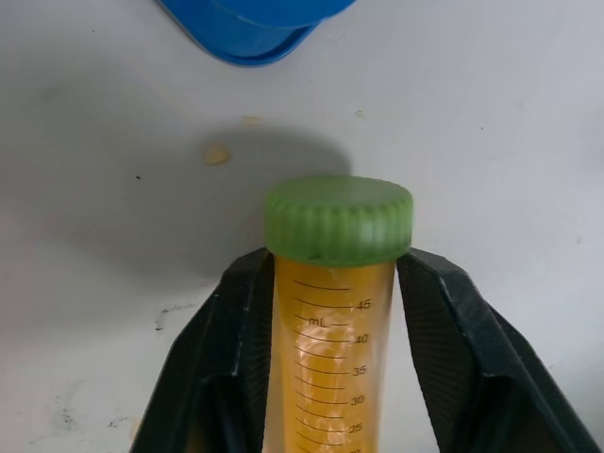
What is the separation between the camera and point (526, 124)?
0.366ft

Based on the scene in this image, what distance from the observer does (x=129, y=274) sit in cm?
9.8

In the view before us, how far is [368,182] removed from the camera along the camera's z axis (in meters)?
0.099

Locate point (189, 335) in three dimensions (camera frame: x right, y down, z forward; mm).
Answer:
(-21, 20, 70)

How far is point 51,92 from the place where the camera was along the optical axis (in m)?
0.080

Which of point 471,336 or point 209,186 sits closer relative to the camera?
point 471,336

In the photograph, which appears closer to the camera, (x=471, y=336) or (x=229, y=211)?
(x=471, y=336)

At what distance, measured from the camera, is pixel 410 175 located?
0.106 meters

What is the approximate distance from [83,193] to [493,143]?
4.46 inches

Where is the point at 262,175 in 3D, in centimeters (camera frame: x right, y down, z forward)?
(-1.0, -1.4, 9.5)

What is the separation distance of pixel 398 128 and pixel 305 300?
0.053m

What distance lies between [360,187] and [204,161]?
0.129ft

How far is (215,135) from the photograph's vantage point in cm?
9.1

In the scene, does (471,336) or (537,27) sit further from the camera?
(537,27)

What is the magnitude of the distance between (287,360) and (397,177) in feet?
0.199

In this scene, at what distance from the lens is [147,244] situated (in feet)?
0.315

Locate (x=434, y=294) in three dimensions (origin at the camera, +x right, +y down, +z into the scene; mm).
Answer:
(27, 14, 76)

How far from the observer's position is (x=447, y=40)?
9.8 cm

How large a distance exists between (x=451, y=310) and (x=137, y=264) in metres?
0.077

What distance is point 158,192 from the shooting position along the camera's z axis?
92 millimetres

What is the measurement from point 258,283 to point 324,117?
45mm
